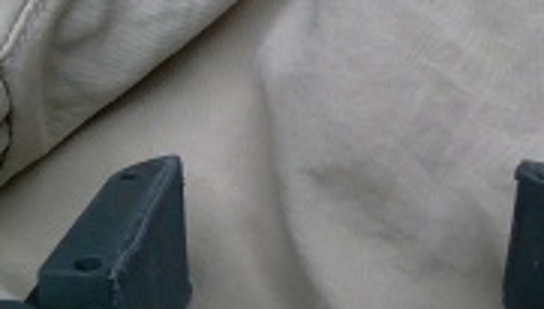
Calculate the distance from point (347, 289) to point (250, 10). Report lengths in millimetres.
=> 80 millimetres
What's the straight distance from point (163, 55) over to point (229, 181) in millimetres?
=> 36 millimetres
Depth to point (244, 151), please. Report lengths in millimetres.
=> 163 millimetres
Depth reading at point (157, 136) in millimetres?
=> 170 millimetres
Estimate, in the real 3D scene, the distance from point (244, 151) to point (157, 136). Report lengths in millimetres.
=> 24 millimetres
